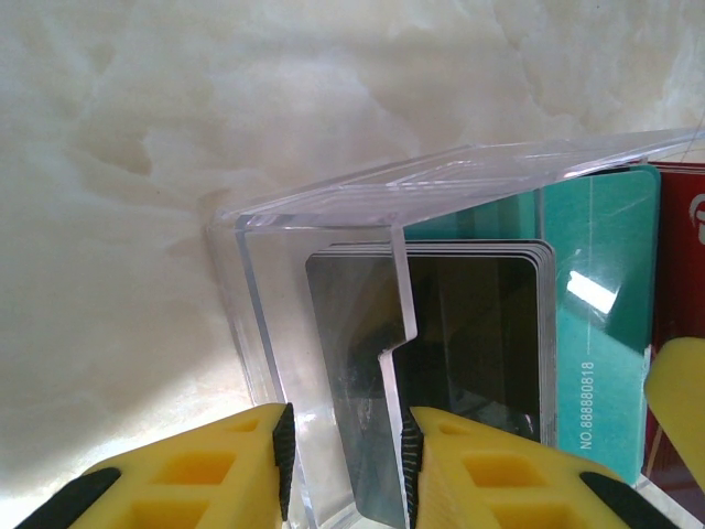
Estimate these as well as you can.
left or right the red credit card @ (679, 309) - right
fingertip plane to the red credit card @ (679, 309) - 1.9 centimetres
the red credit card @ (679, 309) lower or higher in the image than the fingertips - higher
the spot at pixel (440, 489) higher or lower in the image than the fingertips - lower
